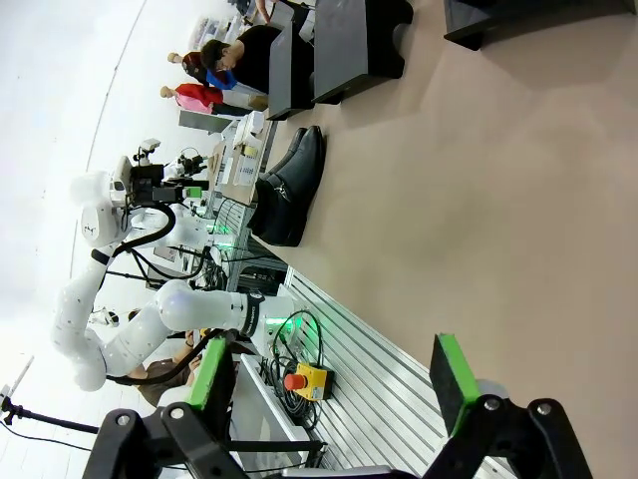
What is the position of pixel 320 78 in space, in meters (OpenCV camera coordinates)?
(0.002, -0.329, 0.657)

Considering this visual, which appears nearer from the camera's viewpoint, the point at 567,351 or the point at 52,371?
the point at 567,351

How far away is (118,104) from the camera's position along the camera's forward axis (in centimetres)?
453.5

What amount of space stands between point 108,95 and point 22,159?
1638 mm

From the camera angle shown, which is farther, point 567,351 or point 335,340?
point 335,340

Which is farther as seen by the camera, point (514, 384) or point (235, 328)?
point (235, 328)

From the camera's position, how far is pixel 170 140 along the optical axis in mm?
4942

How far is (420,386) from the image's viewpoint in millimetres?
554

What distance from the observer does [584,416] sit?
0.643 ft

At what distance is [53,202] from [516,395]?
5.68 m

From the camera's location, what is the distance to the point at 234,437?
3.938 ft

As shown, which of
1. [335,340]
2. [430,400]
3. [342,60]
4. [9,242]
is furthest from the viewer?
[9,242]

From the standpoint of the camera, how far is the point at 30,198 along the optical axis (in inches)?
157.83

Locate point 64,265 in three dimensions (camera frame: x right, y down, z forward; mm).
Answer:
(-3720, 288, 4334)

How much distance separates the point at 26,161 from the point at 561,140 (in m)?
5.92

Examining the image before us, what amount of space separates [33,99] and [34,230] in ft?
6.52

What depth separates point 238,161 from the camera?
217.3cm

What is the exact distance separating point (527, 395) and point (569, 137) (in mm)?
226

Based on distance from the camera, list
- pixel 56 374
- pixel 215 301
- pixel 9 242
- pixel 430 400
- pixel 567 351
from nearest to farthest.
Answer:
pixel 567 351 < pixel 430 400 < pixel 215 301 < pixel 56 374 < pixel 9 242

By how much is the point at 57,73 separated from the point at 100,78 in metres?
0.76

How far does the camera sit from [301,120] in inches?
37.12

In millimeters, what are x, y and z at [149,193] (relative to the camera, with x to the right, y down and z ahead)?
(-376, -117, 731)

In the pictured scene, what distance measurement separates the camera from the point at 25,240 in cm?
400.7
